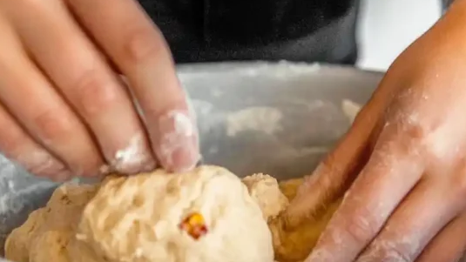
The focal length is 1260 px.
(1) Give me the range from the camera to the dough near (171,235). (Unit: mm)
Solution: 566 mm from the camera.
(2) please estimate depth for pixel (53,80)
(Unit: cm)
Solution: 51.0 cm.
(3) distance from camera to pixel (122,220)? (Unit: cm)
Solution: The depth is 57.0 cm.
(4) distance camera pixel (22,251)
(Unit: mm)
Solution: Pixel (22,251) sits about 628 mm away.
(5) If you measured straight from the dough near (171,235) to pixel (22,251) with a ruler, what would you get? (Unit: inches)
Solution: My estimate is 3.9 in.
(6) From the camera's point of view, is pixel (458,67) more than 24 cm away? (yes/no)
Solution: Yes
